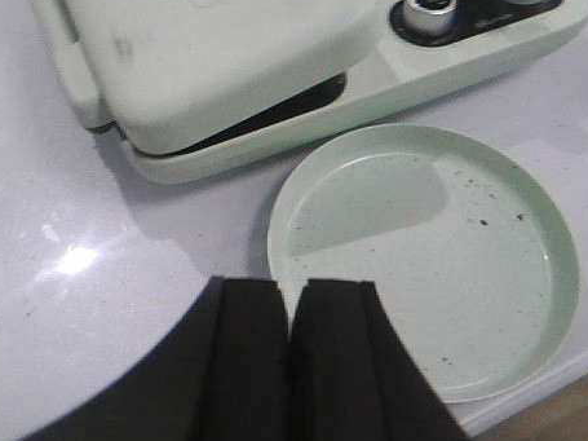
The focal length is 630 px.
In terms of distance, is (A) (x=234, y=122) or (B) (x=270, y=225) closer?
(A) (x=234, y=122)

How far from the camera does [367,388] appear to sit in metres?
0.09

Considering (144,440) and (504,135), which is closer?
(144,440)

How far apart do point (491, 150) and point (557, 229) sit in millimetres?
65

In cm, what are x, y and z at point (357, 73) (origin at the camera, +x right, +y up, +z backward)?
(4.0, 9.4, -39.9)

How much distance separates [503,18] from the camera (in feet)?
1.39

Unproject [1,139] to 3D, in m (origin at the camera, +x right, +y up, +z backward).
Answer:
(-0.202, 0.057, -0.439)

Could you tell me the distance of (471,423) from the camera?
0.35 meters

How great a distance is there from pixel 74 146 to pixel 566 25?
34.7 cm

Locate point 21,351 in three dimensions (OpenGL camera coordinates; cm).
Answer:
(-15.4, -7.3, -36.5)

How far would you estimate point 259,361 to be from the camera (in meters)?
0.09

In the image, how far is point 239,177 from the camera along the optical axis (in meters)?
0.43

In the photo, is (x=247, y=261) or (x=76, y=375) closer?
(x=76, y=375)

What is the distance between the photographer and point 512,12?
427 mm

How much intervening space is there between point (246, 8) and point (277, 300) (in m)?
0.27

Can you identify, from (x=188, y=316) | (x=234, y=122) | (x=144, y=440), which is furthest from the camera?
(x=234, y=122)

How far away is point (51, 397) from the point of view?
1.161ft

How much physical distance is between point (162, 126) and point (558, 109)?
0.29 metres

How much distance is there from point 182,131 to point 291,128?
0.07m

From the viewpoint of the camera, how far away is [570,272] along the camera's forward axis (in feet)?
1.26

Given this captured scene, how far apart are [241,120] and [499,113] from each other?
201 millimetres

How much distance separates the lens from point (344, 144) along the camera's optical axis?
0.42 m

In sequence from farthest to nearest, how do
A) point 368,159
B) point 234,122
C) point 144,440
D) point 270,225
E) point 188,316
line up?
point 368,159, point 270,225, point 234,122, point 188,316, point 144,440
